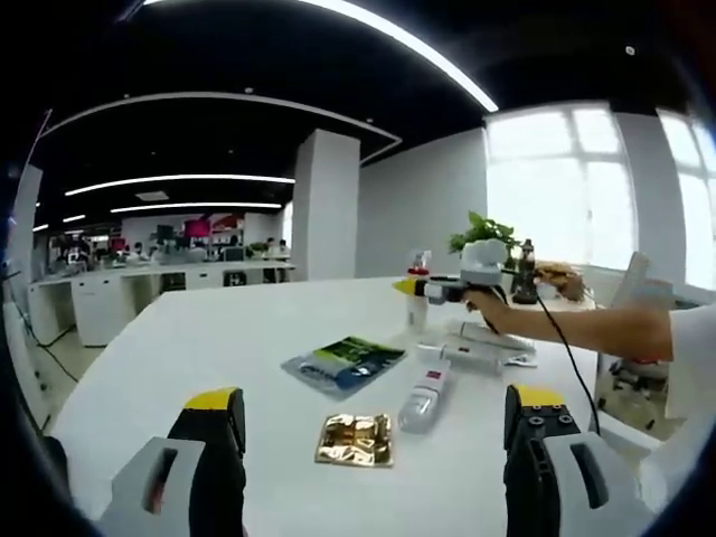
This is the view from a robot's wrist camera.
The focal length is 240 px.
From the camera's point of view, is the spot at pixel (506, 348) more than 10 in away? yes
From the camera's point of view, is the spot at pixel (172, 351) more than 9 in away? yes
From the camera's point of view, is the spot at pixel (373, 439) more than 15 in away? no
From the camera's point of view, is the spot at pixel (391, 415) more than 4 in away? yes
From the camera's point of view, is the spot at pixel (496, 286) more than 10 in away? yes
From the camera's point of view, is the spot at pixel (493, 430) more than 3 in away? yes
